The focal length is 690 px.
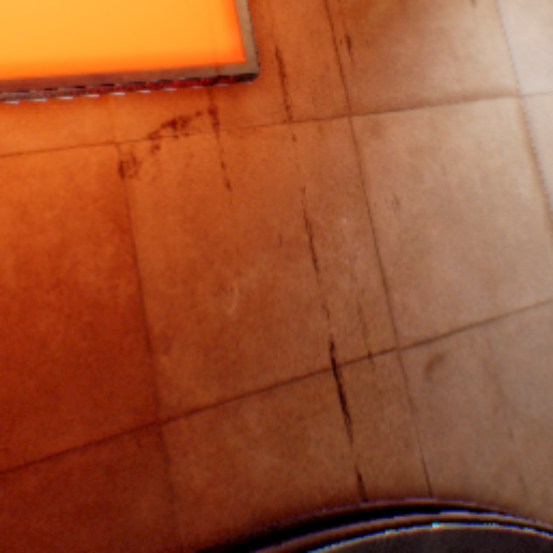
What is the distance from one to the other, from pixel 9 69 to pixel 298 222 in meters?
1.81

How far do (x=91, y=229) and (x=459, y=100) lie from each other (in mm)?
2660

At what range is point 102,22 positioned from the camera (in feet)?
11.8

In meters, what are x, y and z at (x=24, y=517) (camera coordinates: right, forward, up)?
(-1.15, 3.62, -1.05)

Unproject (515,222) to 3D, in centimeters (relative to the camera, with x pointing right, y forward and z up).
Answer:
(170, 482, 40)

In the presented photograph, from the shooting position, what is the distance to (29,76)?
3.45m

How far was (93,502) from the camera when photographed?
3.73 m

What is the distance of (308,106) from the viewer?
13.9ft

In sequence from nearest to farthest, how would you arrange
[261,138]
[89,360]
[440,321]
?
1. [89,360]
2. [261,138]
3. [440,321]

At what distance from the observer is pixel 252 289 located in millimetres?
4070

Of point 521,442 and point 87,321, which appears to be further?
point 521,442

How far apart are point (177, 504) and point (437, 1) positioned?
3617mm

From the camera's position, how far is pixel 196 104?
3977 millimetres

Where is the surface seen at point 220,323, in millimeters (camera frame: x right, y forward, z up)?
(-297, 3995, -221)

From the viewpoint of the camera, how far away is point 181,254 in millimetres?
3924

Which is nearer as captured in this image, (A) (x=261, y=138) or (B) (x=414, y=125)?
(A) (x=261, y=138)

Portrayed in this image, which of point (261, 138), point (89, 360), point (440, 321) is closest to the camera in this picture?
point (89, 360)

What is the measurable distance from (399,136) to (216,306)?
5.43 ft

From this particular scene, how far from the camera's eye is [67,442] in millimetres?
3692

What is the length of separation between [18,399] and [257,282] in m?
1.33

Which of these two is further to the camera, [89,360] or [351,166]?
[351,166]

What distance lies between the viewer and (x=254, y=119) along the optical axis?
4.11 meters

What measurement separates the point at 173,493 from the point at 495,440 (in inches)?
81.5
